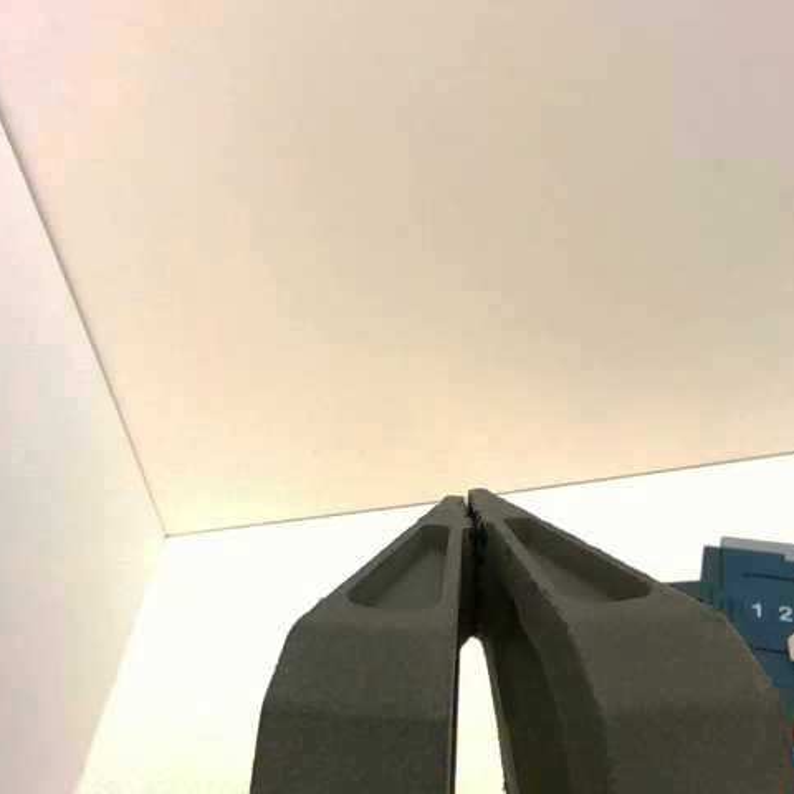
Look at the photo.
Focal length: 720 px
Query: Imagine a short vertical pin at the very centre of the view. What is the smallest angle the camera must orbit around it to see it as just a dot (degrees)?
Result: About 57°
